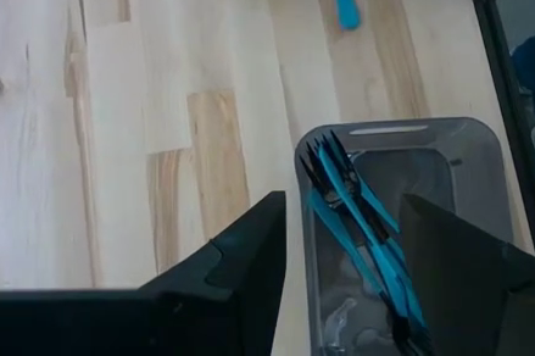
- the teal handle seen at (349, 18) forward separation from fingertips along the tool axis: 11 inches
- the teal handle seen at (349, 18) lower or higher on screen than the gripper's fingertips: higher
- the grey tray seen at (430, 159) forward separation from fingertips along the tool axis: 9 inches
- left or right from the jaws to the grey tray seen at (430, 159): right
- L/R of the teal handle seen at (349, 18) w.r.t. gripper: right
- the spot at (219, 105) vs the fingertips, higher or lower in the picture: higher
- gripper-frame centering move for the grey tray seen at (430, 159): right: 4 inches, down: 3 inches
